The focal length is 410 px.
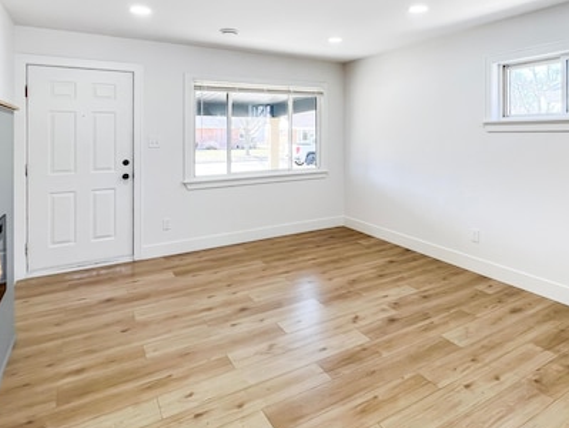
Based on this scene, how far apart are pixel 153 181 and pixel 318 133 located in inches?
88.0

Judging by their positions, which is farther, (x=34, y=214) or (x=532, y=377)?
(x=34, y=214)

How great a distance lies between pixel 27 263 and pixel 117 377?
225cm

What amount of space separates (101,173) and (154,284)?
132 centimetres

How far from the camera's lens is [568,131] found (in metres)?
2.86

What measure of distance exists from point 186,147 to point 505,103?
333 centimetres

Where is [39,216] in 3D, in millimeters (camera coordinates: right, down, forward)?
(-2254, -10, 4104)

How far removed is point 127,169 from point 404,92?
10.2ft

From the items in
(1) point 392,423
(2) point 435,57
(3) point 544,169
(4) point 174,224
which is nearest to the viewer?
(1) point 392,423

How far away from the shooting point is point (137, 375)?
8.11 ft

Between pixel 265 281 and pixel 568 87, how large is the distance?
9.89 feet

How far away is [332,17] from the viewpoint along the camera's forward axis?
130 inches

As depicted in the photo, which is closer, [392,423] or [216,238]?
[392,423]

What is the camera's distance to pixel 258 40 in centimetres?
417

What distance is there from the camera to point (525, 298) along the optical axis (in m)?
3.18

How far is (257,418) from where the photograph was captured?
205cm

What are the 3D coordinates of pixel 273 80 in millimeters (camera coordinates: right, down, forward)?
(-124, -1674, 4956)

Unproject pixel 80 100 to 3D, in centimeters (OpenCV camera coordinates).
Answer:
(-195, -112, 411)

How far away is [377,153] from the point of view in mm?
5001

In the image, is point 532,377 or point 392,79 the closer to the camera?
point 532,377

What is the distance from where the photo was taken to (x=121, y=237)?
14.7 feet

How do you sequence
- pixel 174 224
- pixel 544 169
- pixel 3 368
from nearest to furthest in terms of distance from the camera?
pixel 3 368
pixel 544 169
pixel 174 224

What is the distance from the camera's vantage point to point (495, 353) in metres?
2.47
